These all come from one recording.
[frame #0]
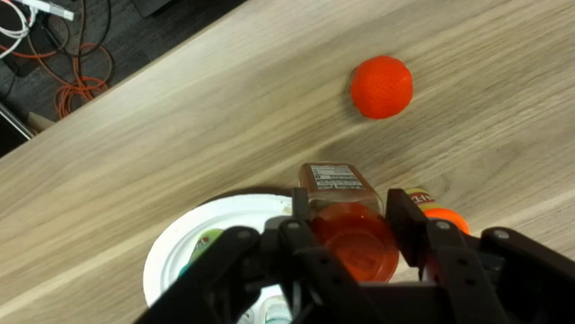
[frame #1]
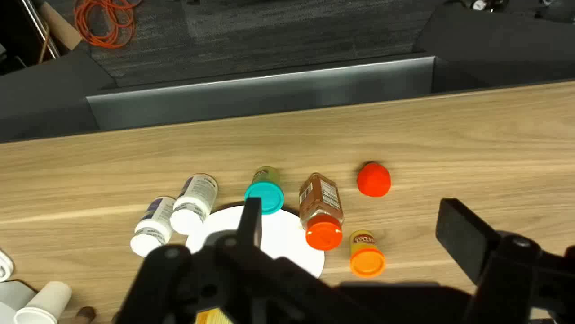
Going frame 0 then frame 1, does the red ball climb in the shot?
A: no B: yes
A
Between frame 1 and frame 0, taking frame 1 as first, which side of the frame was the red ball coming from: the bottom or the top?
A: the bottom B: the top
A
